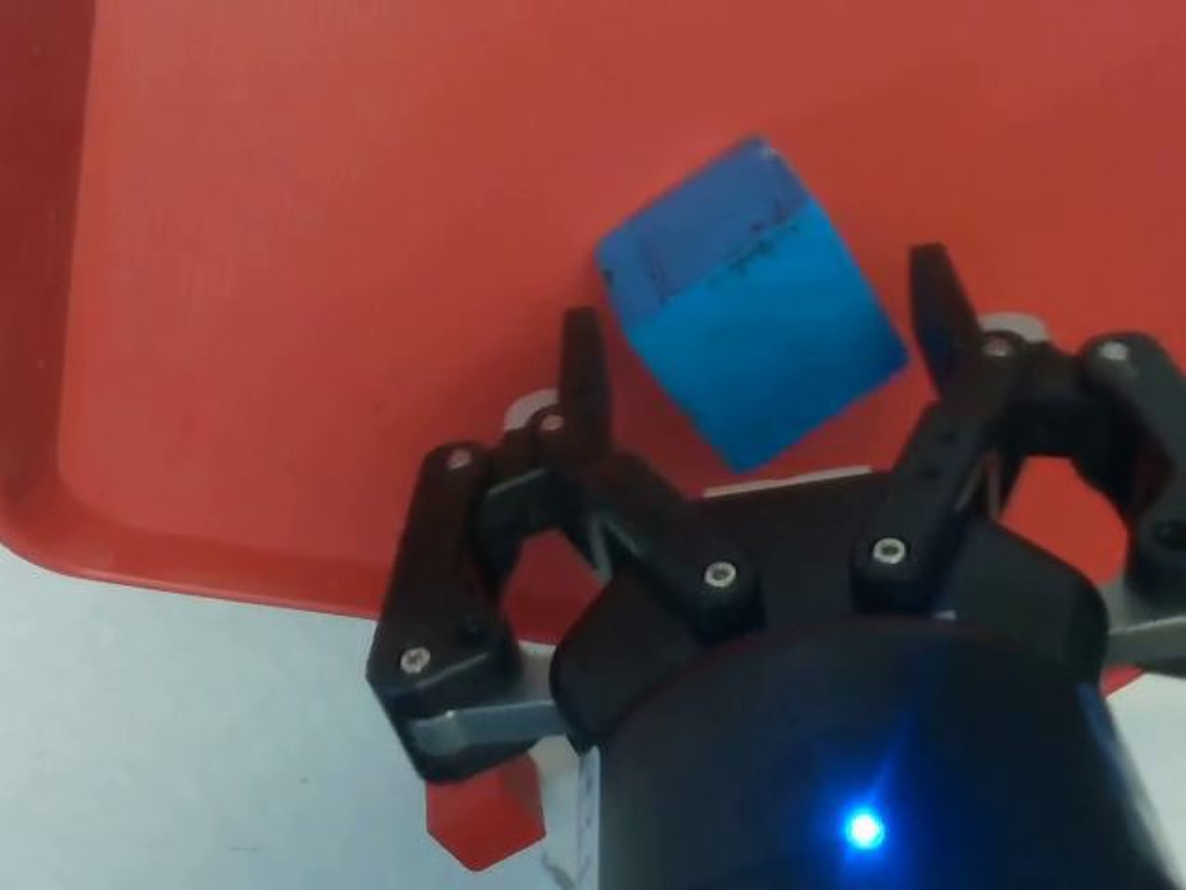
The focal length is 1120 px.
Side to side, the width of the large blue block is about 4.8 cm.
